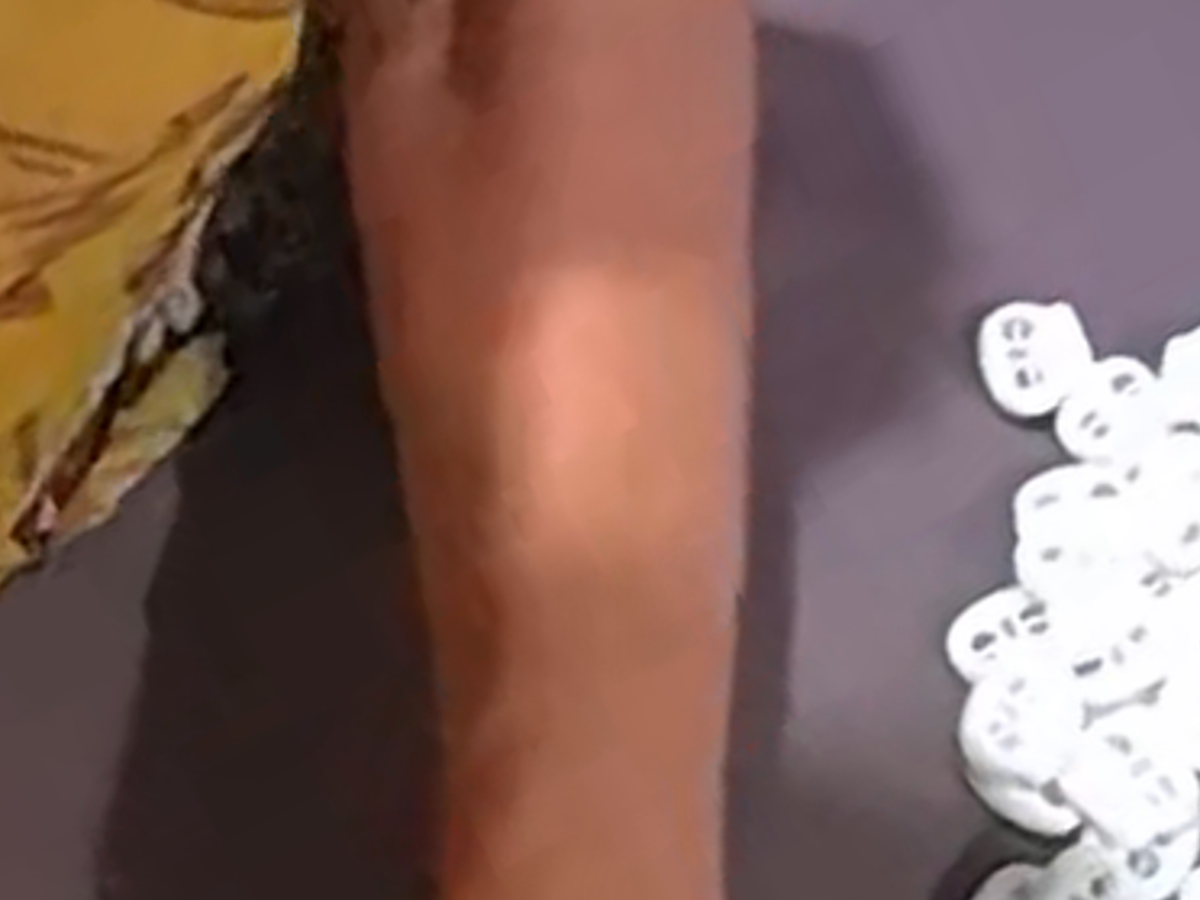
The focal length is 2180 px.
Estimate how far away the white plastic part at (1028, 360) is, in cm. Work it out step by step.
Endpoints: (976, 360), (1096, 360)
True span ≈ 2.2 cm
Span in the image = 1096 - 976 = 120 px
Depth = focal length · true span / span in the image = 2180 · 2.2 / 120 = 40.0 cm
